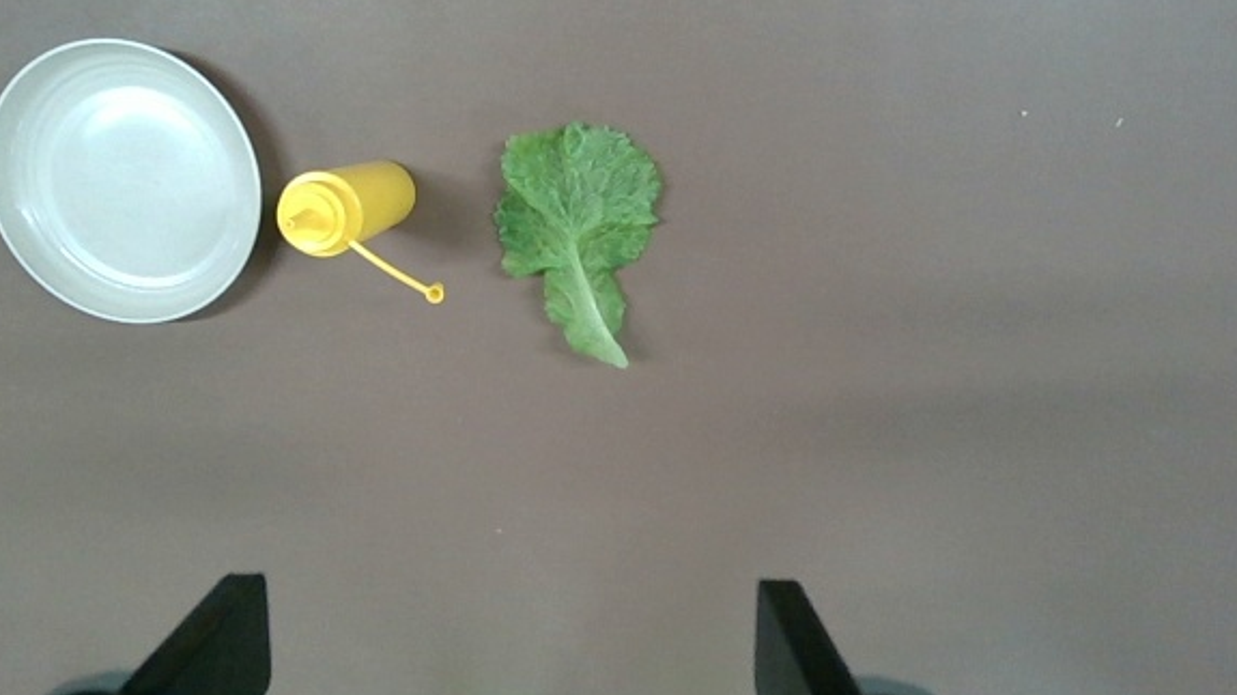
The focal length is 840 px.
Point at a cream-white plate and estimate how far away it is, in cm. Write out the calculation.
Location: (119, 158)
Edges: (17, 75), (227, 285)
Size in the image = √((227 − 17)² + (285 − 75)²) = 297 px
True size ≈ 19.9 cm
Distance from the camera = focal length × true size ÷ size in the image = 840 × 19.9 ÷ 297 = 56.3 cm
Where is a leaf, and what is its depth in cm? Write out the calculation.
Location: (577, 207)
Edges: (552, 320), (592, 128)
Size in the image = √((592 − 552)² + (320 − 128)²) = 196 px
True size ≈ 13.7 cm
Distance from the camera = focal length × true size ÷ size in the image = 840 × 13.7 ÷ 196 = 58.7 cm
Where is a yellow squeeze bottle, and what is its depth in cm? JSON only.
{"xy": [338, 207], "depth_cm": 45.3}
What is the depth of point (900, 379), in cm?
61.4
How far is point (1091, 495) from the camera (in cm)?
62.8
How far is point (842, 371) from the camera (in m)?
0.615
